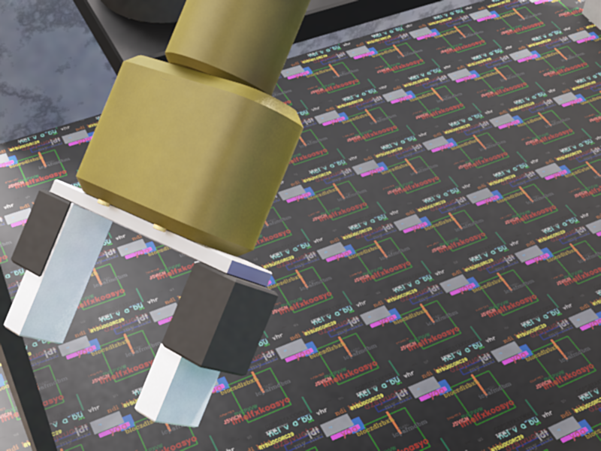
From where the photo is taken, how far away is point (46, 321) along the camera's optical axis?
1.359ft

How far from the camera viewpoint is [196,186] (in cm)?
36.0

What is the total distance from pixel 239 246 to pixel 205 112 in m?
0.050

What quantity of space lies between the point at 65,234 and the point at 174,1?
406 millimetres

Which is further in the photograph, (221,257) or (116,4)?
(116,4)

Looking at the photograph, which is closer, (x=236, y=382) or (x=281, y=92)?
(x=236, y=382)

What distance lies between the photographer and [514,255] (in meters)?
1.835

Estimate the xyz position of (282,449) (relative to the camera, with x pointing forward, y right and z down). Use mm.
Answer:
(1557, -27, 349)

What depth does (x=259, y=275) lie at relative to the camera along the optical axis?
36.4 cm

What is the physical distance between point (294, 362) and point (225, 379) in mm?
118

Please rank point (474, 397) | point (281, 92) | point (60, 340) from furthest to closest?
1. point (281, 92)
2. point (474, 397)
3. point (60, 340)

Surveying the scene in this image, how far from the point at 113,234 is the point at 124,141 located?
4.867 ft

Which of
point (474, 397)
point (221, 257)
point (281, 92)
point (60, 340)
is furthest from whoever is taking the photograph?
point (281, 92)

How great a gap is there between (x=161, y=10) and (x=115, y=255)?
1.079 metres

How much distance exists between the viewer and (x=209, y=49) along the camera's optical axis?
372mm

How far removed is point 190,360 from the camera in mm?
349

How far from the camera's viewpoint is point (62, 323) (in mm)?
421

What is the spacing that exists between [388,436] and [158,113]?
127.0cm

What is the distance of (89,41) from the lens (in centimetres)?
192.4

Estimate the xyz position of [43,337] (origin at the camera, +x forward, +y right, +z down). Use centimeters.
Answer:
(41.5, -10.7, 4.6)

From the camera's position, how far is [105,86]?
2.018 meters

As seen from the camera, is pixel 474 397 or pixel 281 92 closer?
pixel 474 397

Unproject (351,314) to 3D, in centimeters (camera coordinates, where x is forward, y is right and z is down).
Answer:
(173.5, 8.8, 15.4)
